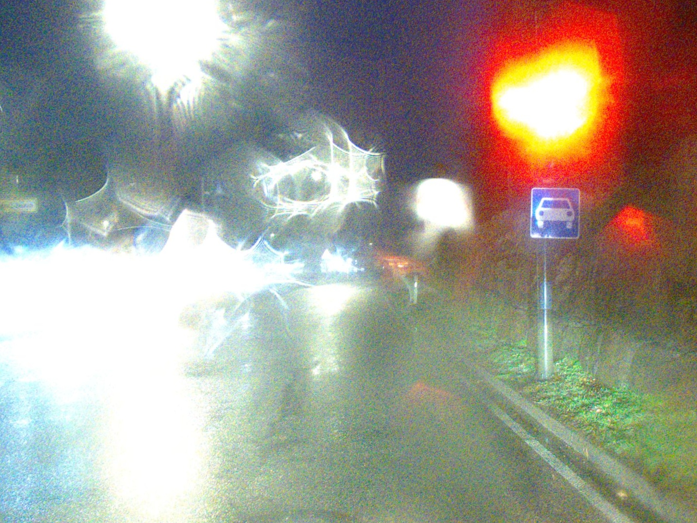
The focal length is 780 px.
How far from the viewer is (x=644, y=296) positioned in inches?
368

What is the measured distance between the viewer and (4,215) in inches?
739

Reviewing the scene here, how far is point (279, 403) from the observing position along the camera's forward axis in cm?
874

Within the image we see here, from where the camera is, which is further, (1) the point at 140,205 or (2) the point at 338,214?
(1) the point at 140,205

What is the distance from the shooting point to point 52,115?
18.9 m

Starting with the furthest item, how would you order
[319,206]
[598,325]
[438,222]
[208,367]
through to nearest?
[319,206]
[438,222]
[208,367]
[598,325]

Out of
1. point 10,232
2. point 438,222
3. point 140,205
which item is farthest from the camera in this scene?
point 140,205

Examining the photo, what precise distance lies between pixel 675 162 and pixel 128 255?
31.1m

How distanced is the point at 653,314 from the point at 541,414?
147 centimetres

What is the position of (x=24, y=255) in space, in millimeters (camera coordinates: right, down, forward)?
(-7783, -136, 18937)

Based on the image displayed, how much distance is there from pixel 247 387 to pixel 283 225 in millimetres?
60956

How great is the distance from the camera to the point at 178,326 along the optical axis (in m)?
19.9

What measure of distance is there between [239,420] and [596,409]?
347 cm

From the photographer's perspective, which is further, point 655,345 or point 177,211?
point 177,211

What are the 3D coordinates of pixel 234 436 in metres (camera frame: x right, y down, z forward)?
(-1.07, 1.57, 7.39)

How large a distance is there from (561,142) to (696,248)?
1882 centimetres

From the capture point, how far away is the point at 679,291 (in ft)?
23.8

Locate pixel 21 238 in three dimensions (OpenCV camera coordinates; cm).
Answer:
(-784, -52, 1889)

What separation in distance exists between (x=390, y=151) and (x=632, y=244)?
1546 centimetres

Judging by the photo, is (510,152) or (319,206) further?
(319,206)

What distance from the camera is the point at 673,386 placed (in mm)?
7158

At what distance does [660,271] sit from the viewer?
779 centimetres

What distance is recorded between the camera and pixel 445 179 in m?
24.4
